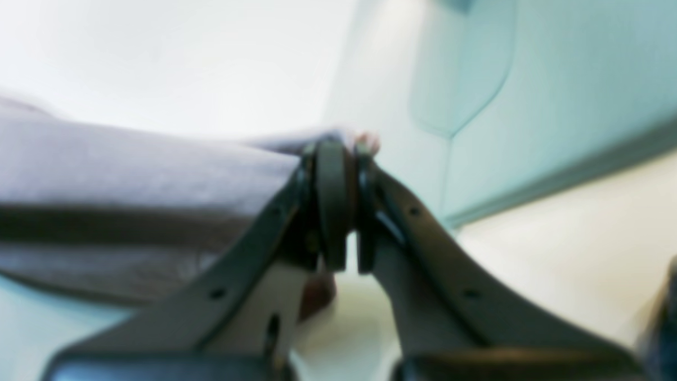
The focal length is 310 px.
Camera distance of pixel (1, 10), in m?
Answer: 0.311 metres.
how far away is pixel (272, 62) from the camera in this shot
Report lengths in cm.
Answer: 34.6 centimetres.
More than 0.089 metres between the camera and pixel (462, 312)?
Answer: No.
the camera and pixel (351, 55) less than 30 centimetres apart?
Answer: No.
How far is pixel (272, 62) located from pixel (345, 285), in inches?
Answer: 9.9 inches.
